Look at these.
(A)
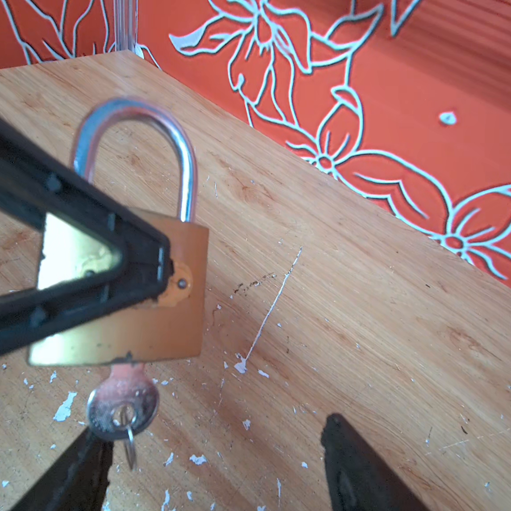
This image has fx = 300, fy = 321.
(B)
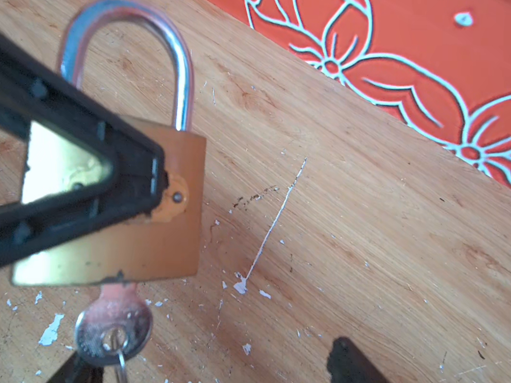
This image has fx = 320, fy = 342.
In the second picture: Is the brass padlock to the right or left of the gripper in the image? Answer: Left.
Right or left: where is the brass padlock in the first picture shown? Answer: Left.
